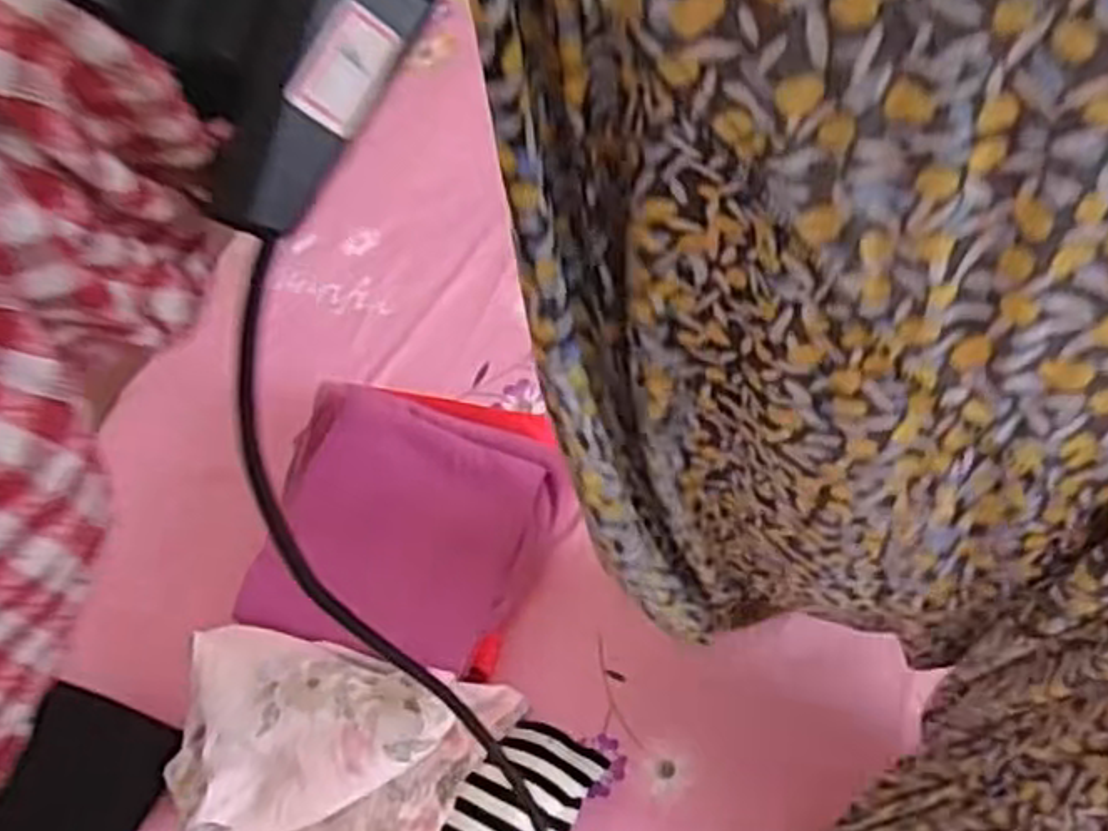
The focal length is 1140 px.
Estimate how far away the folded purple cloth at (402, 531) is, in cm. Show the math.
Edge pixels: (277, 471), (547, 561)
Physical span ≈ 23.2 cm
Apparent span = √((547 - 277)² + (561 - 471)²) = 285 px
Distance from the camera = focal length × physical span / apparent span = 1140 × 23.2 / 285 = 92.8 cm
